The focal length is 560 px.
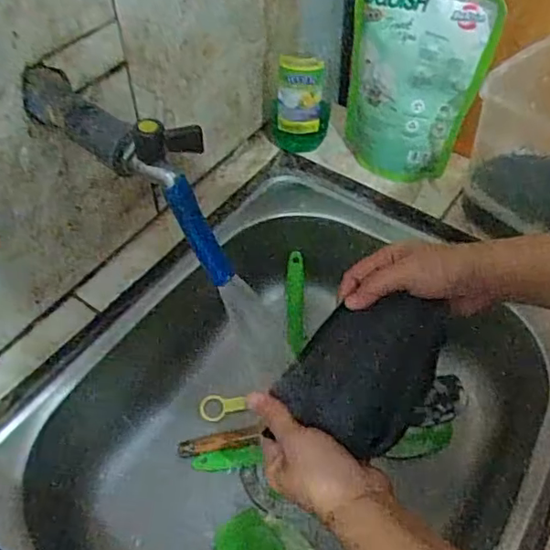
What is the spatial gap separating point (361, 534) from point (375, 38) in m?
0.428

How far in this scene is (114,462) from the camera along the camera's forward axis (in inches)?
22.35

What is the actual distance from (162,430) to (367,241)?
306mm

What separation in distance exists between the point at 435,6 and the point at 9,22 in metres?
0.344

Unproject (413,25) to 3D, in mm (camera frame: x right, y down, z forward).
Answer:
(125, -225, 506)

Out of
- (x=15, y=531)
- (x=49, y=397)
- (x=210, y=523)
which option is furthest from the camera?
(x=210, y=523)

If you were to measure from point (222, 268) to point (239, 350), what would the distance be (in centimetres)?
29.0

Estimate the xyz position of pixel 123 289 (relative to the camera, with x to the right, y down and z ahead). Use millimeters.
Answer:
(-143, 13, 531)

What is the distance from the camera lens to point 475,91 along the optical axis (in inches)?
20.84

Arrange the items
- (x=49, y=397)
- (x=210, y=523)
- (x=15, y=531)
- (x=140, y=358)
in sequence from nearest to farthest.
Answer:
1. (x=15, y=531)
2. (x=49, y=397)
3. (x=210, y=523)
4. (x=140, y=358)

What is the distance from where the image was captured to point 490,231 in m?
0.578

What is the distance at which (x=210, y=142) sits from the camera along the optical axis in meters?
0.610

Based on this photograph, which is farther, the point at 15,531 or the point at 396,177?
the point at 396,177

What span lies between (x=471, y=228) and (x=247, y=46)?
29.3 cm

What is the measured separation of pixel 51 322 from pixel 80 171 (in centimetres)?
14.3

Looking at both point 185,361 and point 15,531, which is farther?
point 185,361

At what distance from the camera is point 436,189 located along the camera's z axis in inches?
24.31

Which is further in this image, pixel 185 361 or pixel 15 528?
pixel 185 361

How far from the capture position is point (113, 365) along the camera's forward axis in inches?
23.82

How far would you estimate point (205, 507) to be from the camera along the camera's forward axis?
56.7cm

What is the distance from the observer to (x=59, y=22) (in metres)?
0.376

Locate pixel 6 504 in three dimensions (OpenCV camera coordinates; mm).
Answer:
(-206, 177, 433)

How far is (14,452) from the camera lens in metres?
0.457
